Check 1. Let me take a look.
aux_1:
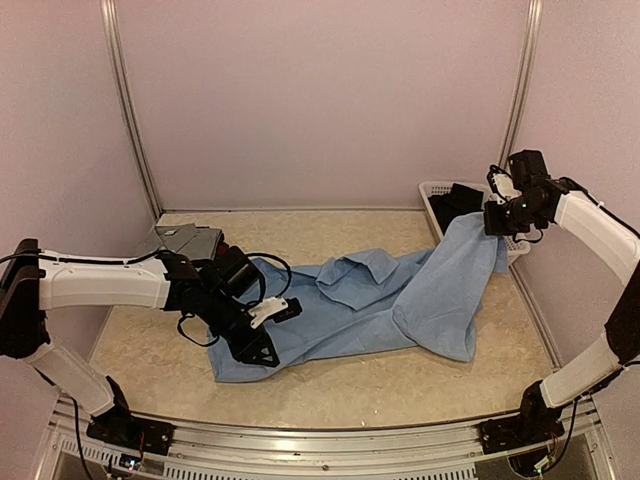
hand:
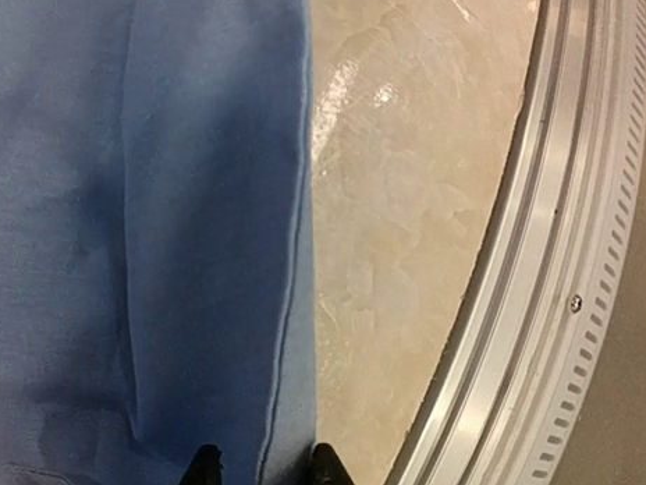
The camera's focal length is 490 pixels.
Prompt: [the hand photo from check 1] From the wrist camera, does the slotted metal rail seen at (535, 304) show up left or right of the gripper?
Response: Right.

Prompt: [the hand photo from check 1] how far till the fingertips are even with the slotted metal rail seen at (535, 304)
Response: 118 mm.

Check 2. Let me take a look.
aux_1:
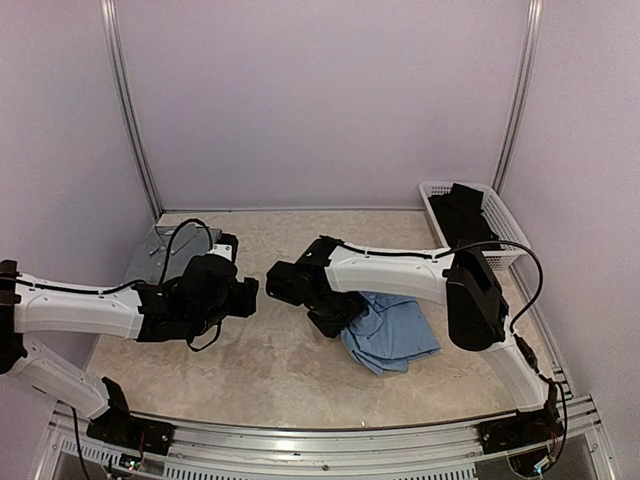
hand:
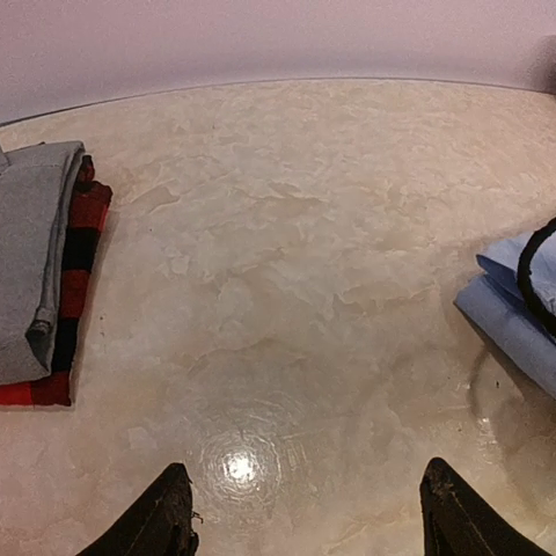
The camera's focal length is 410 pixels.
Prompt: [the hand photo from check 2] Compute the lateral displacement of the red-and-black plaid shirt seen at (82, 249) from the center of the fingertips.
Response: Left: 159 mm.

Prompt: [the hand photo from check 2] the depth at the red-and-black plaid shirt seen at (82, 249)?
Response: 268 mm.

